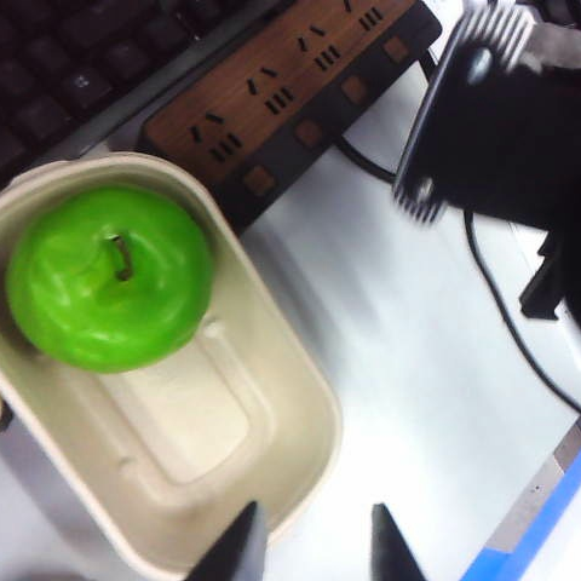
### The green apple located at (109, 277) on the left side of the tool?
yes

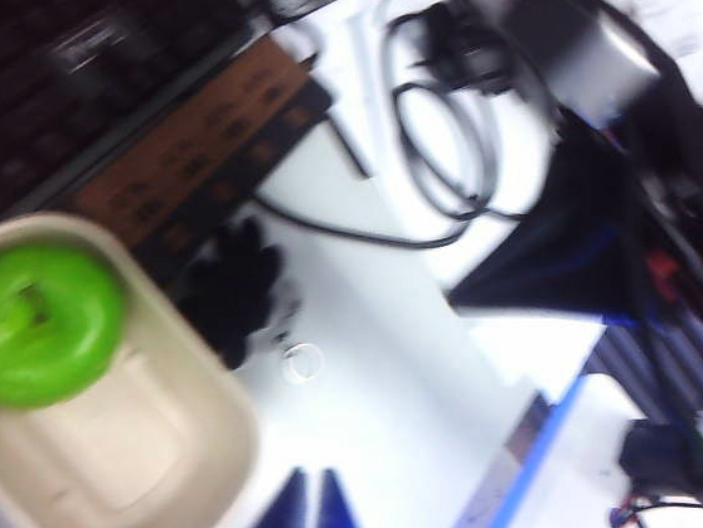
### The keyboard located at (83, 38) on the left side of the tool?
yes

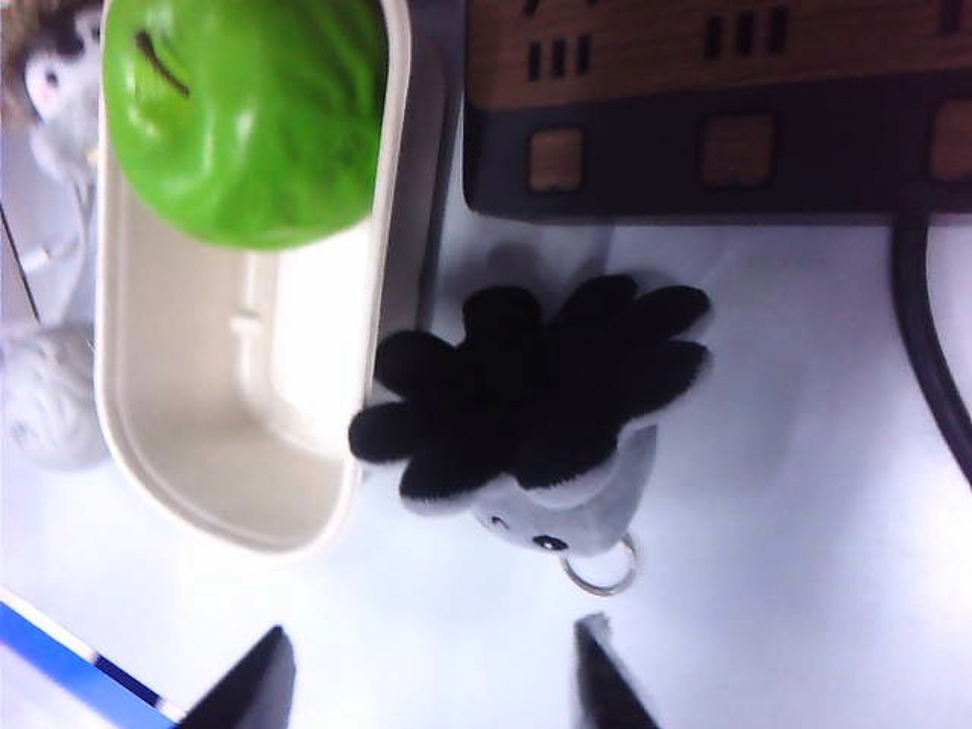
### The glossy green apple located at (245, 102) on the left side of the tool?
yes

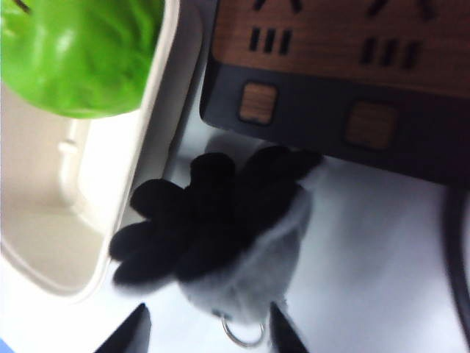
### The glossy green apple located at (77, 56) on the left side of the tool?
yes

